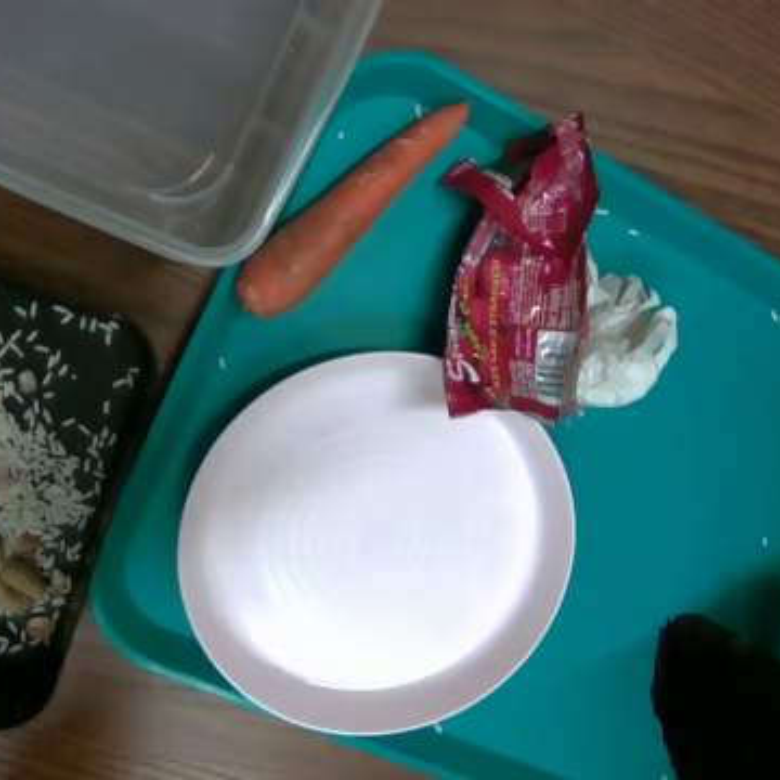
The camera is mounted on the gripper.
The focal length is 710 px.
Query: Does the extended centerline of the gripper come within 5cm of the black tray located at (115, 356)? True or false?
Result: false
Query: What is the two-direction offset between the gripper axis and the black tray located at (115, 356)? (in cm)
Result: left: 9.1cm, down: 5.1cm
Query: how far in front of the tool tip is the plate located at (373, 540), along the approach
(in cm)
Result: roughly 20.1cm
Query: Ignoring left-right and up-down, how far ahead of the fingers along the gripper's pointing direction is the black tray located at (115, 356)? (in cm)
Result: roughly 21.7cm
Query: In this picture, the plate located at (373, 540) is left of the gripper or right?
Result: right
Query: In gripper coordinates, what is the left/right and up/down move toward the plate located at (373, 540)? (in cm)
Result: right: 2.5cm, down: 14.0cm
